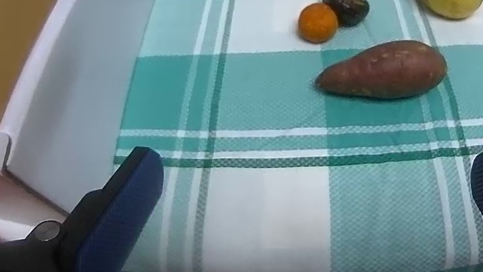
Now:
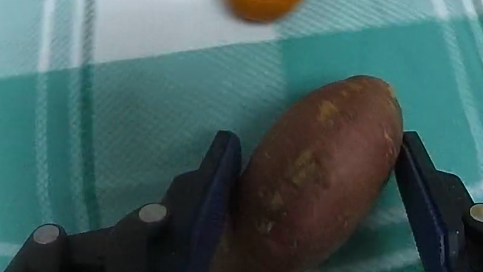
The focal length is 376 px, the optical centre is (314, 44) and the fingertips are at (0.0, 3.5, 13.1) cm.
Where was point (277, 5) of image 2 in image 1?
[321, 31]
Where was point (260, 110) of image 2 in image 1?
[309, 80]
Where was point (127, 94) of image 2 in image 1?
[243, 67]
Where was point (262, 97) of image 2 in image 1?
[311, 74]
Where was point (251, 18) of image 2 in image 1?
[309, 40]
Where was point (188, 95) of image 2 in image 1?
[274, 70]
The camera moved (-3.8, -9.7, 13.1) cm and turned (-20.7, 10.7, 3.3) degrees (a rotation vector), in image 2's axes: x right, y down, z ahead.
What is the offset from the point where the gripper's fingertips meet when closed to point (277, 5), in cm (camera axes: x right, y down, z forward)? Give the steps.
In image 1: (321, 31)
Lens distortion: small
With the camera's turn undone = (321, 31) rotated by (20.7, -10.7, -3.3) degrees = (242, -113)
Parallax in y = -113 - 5 = -118 px
Pixels from centre = -113 - 44 = -157 px
Depth = (focal length × move down - pixels from centre × move ahead) / parallax = (376 × (-9.7) - (-157) × 13.1) / (-118) = (-3647.2 - (-2056.7)) / (-118) = -1590.5 / (-118) = 13.5 cm
Right of the camera = (x - centre x) × depth / focal length = (277 - 314) × 13.5 / 376 = -1.3 cm
Down from the camera = (y - centre y) × depth / focal length = (5 - 44) × 13.5 / 376 = -1.4 cm
Offset = (right, down, depth) - fingertips = (-1.3, -1.4, 13.5) - (0.0, 3.5, 13.1) = (-1.3, -4.9, 0.4) cm
Between the fingers? no
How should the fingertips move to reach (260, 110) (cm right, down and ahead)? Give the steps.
In image 1: (309, 80)
Lens distortion: small
With the camera's turn undone = (309, 80) rotated by (20.7, -10.7, -3.3) degrees = (234, -57)
Parallax in y = -57 - 110 = -167 px
Pixels from centre = -57 - 44 = -101 px
Depth = (focal length × move down - pixels from centre × move ahead) / parallax = (376 × (-9.7) - (-101) × 13.1) / (-167) = (-3647.2 - (-1323.1)) / (-167) = -2324.1 / (-167) = 13.9 cm
Right of the camera = (x - centre x) × depth / focal length = (260 - 314) × 13.9 / 376 = -2.0 cm
Down from the camera = (y - centre y) × depth / focal length = (110 - 44) × 13.9 / 376 = 2.4 cm
Offset = (right, down, depth) - fingertips = (-2.0, 2.4, 13.9) - (0.0, 3.5, 13.1) = (-2.0, -1.1, 0.8) cm
Between the fingers? maybe
